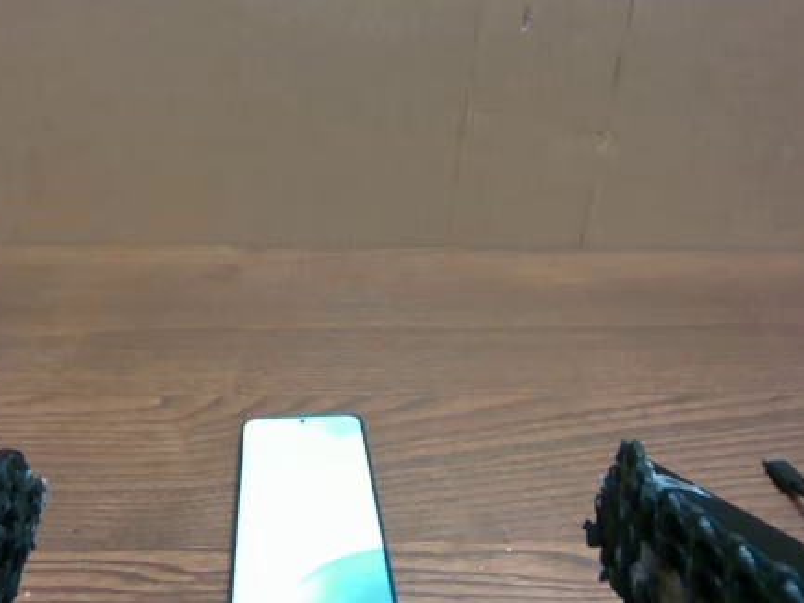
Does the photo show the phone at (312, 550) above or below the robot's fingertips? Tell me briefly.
The phone at (312, 550) appears below the robot's fingertips in the photo.
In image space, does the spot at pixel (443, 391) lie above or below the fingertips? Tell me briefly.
In the 2D image, the spot at pixel (443, 391) is above the fingertips.
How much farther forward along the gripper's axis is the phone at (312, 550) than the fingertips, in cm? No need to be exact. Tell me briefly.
13 centimetres ahead.
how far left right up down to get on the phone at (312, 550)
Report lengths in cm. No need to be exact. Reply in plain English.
1 centimetre left and 18 centimetres down in the gripper's own frame.
